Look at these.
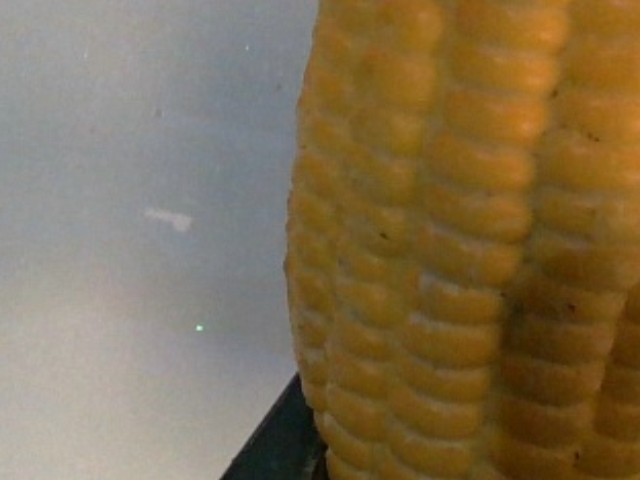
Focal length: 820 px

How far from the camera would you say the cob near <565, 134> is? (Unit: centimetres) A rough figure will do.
~6 cm
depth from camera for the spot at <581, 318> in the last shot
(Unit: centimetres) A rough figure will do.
~6 cm
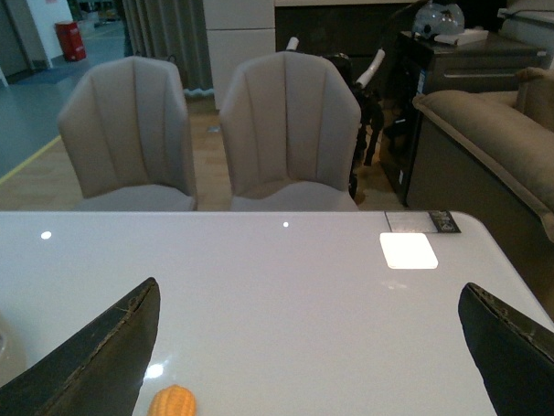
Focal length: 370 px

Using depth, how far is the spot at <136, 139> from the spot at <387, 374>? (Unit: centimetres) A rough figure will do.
~112 cm
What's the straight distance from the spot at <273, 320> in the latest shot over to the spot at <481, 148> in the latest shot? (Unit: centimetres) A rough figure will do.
~105 cm
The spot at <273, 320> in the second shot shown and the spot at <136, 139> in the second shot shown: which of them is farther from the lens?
The spot at <136, 139> in the second shot shown
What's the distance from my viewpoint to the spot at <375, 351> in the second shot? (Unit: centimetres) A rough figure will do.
~49 cm
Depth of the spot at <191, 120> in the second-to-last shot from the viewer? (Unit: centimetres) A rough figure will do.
~13 cm
